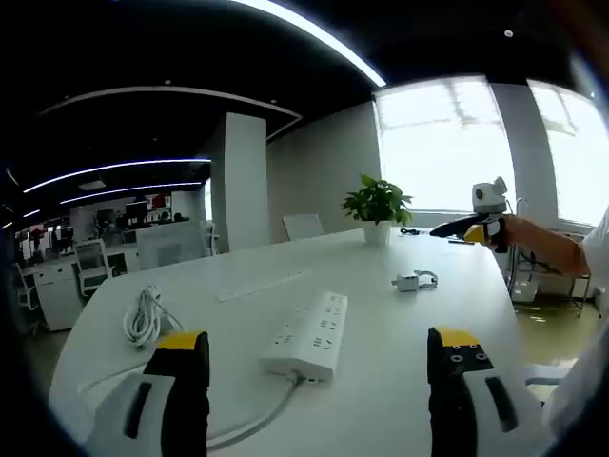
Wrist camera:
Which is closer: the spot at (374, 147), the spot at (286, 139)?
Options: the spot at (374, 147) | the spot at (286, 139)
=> the spot at (374, 147)
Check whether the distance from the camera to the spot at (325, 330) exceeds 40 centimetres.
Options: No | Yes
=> No
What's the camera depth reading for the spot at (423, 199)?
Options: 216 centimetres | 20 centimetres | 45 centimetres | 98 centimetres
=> 216 centimetres
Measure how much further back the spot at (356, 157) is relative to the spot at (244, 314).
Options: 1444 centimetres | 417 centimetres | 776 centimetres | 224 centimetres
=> 224 centimetres
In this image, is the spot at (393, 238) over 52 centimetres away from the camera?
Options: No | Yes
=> Yes
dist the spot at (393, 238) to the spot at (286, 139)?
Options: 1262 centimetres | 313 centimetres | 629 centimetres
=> 313 centimetres
